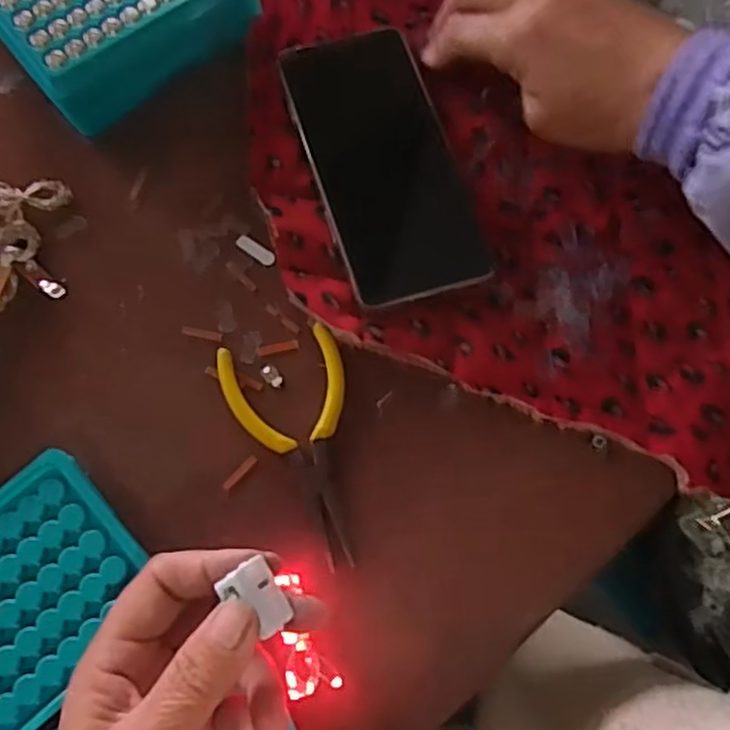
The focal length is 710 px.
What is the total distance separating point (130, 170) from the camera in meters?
0.40

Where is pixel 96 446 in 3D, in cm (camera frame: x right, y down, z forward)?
(-13.3, 4.0, 34.5)

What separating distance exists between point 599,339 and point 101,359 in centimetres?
25.8

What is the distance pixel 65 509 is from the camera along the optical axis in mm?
321

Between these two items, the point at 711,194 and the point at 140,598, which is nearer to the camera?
the point at 140,598

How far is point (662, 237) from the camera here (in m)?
0.41

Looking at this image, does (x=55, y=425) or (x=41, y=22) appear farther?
(x=41, y=22)

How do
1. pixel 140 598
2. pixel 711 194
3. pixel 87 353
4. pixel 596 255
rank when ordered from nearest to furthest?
pixel 140 598 < pixel 711 194 < pixel 87 353 < pixel 596 255

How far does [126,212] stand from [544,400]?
0.25 metres

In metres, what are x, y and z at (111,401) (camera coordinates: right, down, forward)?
(-0.128, 0.018, 0.353)

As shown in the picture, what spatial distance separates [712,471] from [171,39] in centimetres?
37.0

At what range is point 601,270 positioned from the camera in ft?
1.30

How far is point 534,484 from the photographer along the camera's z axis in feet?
1.18

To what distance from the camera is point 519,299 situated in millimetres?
386

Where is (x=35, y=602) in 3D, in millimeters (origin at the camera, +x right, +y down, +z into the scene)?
(-148, 106, 308)

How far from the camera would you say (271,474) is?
0.35 meters

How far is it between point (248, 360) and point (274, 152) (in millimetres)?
120

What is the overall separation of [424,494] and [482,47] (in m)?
0.23

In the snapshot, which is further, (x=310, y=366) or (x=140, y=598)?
(x=310, y=366)

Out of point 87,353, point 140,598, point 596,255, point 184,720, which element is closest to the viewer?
point 184,720

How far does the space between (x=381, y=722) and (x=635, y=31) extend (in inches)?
13.34

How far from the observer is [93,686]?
0.828 ft

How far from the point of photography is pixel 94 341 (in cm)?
36.2
